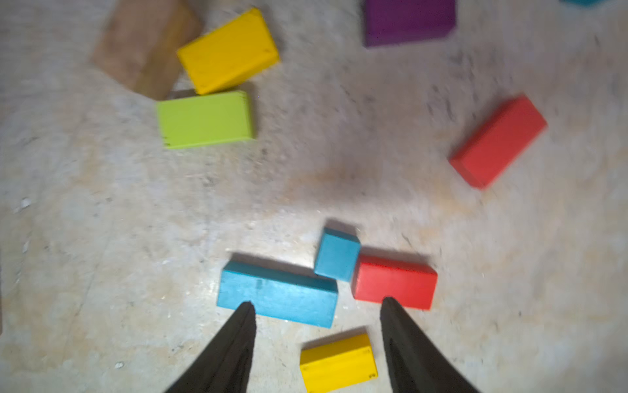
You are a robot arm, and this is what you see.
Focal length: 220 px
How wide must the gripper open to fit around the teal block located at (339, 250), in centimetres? Around 2.9 centimetres, I'd say.
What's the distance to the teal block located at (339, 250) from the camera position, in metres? 0.160 metres, roughly.
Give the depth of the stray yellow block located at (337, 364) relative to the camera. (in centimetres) 17.4 centimetres.
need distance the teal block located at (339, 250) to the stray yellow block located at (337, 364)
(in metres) 0.089 metres or so.
